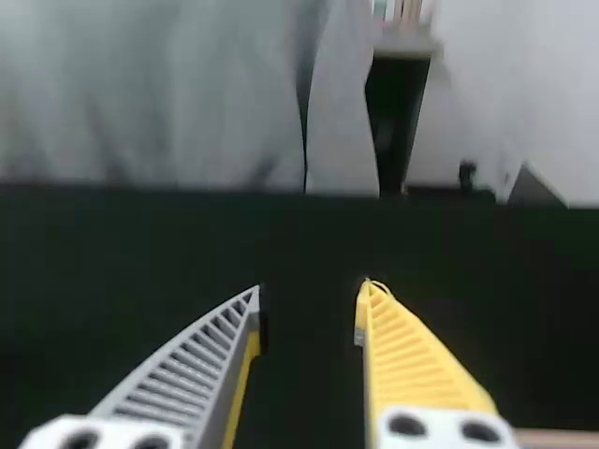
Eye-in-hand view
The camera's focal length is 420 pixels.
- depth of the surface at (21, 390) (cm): 26.9
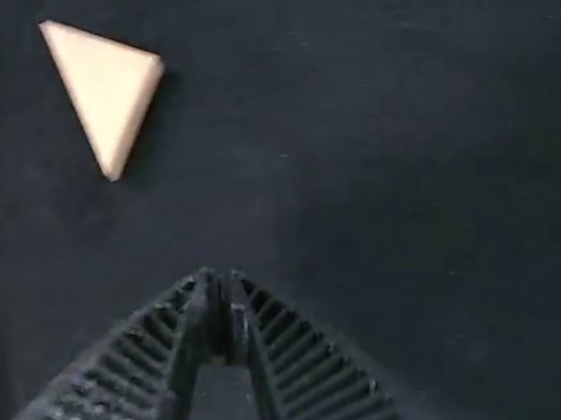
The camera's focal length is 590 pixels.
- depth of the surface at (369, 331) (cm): 15.6
